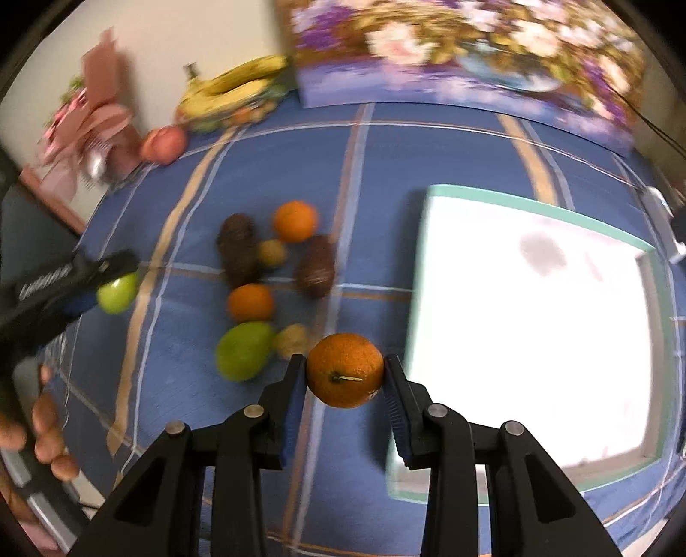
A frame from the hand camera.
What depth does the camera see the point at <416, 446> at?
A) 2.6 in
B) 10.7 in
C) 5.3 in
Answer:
A) 2.6 in
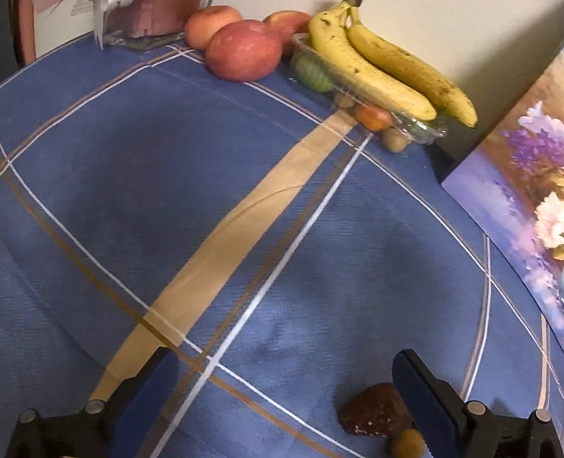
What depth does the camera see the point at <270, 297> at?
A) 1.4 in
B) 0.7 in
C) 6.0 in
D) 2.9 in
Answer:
C) 6.0 in
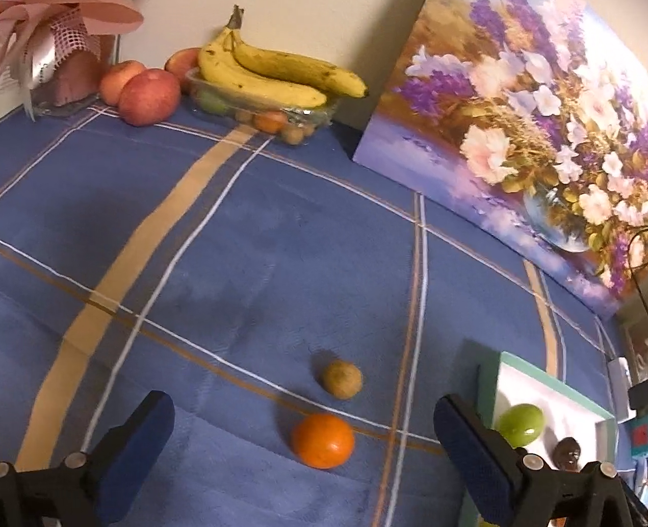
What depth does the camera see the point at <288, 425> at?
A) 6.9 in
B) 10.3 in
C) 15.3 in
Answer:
A) 6.9 in
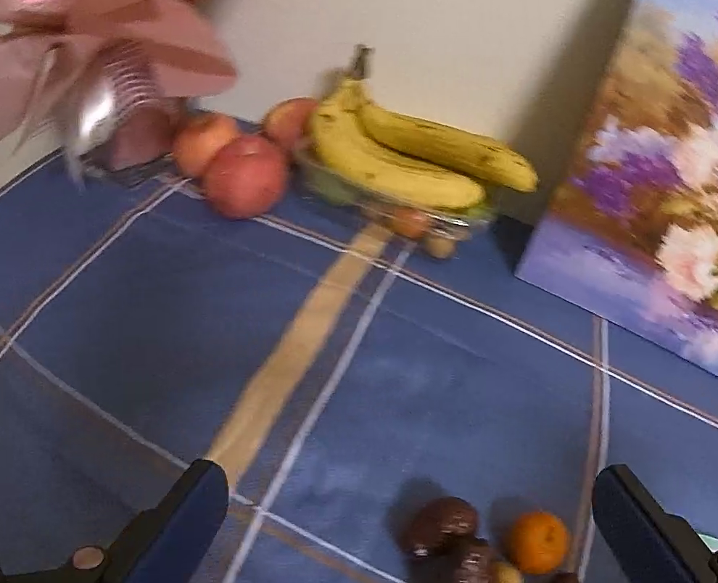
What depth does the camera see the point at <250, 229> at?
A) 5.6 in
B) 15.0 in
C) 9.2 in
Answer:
B) 15.0 in
